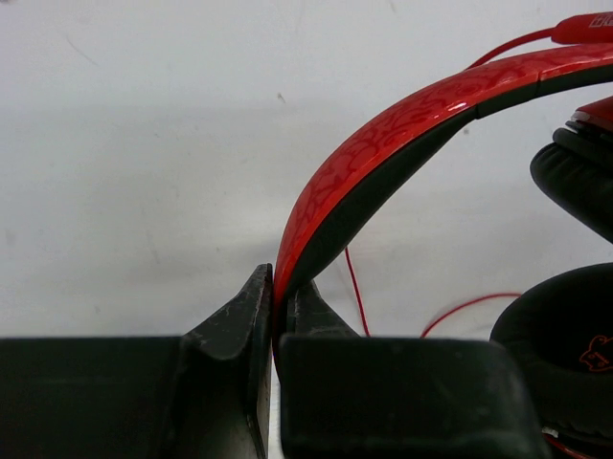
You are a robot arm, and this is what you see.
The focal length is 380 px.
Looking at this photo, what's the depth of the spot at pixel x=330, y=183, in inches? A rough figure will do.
4 inches.
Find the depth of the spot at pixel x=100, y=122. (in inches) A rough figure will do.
14 inches.
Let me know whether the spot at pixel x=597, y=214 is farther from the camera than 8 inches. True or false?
False.
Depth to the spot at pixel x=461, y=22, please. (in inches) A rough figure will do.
17 inches.
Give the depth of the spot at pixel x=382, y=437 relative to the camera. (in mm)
30 millimeters.
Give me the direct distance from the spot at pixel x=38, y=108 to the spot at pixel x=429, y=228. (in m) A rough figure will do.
0.39 meters.
